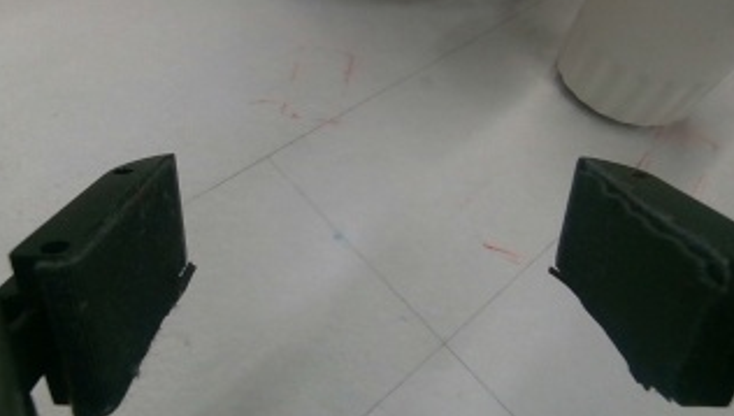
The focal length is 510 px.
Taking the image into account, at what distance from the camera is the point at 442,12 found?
253mm

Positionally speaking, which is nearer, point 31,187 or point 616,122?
point 31,187

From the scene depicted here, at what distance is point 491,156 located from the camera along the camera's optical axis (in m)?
0.21

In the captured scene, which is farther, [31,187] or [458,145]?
[458,145]

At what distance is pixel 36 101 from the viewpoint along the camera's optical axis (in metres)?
0.19

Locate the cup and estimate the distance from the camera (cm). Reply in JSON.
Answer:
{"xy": [679, 29], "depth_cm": 18.2}

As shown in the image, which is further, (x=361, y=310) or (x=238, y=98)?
(x=238, y=98)

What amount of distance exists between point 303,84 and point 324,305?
0.10 meters

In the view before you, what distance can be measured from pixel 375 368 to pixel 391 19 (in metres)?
0.17

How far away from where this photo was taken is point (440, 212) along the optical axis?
0.19 m

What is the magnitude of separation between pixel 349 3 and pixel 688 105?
0.15m

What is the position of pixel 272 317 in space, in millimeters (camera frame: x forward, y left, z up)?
(155, 30, -34)

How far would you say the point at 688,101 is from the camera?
208mm

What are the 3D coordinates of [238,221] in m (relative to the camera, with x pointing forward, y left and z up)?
(0.172, 0.045, -0.005)

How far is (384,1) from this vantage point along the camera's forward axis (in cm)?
25.3

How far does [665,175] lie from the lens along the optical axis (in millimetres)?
212

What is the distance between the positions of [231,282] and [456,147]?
104 mm

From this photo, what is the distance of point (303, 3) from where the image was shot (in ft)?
0.80
